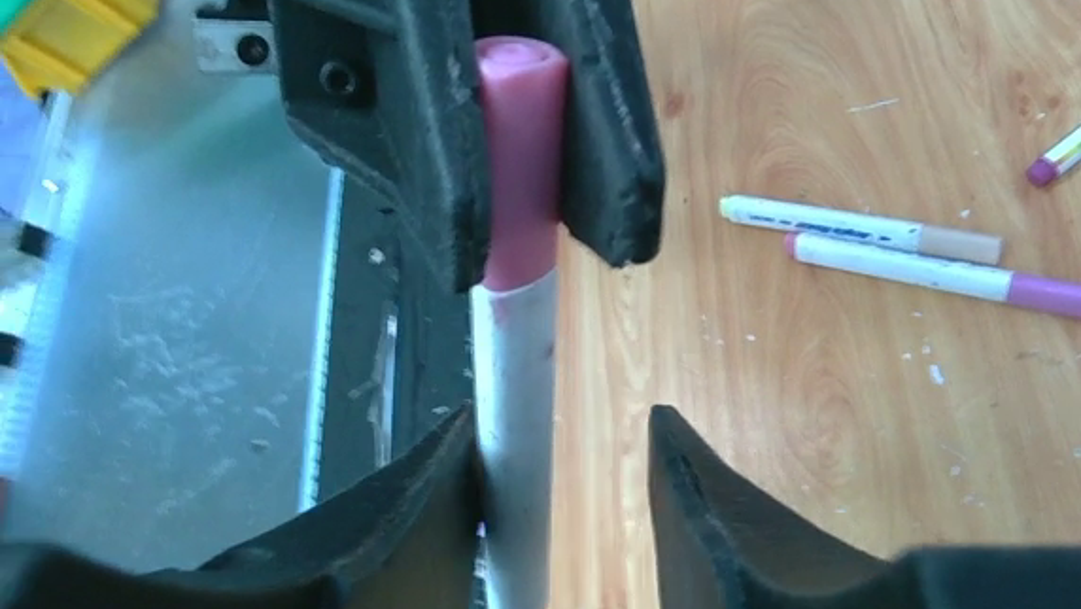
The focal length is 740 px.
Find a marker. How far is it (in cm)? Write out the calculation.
Position in the image: (745, 208)
Edges: (721, 205), (1001, 252)
Size in the image = sqrt((1001 - 721)^2 + (252 - 205)^2) = 284 px
Physical size: about 12.2 cm
Depth = focal length * physical size / size in the image = 740 * 12.2 / 284 = 31.8 cm
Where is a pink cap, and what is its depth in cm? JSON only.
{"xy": [522, 74], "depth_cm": 8.2}
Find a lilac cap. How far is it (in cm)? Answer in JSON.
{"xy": [1064, 297], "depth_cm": 26.9}
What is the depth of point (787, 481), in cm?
30.4
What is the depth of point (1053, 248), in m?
0.285
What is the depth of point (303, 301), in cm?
48.6
